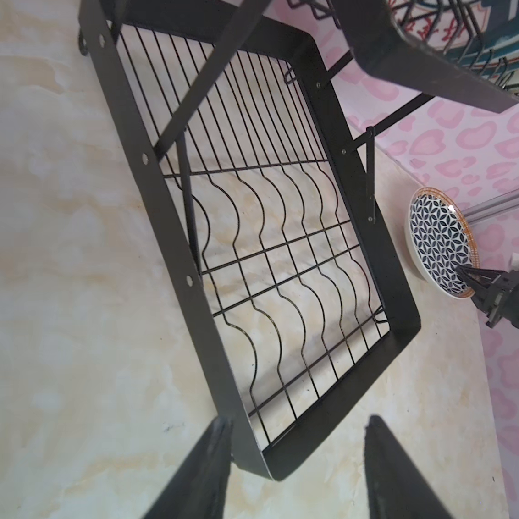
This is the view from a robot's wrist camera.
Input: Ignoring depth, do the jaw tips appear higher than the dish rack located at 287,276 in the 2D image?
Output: No.
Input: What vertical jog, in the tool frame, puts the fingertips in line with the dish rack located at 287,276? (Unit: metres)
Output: 0.092 metres down.
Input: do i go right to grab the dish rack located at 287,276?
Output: No.
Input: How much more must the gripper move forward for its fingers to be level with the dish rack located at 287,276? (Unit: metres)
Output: 0.249 metres.
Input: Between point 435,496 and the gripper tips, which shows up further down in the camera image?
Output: Point 435,496.
